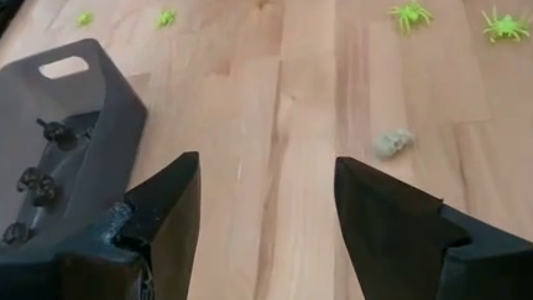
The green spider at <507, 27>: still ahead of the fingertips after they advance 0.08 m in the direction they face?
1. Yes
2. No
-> 1
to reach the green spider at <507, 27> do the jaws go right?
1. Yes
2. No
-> 1
